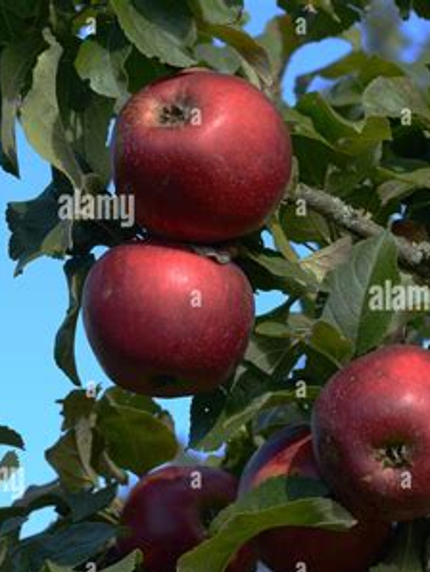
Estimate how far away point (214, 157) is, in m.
1.725
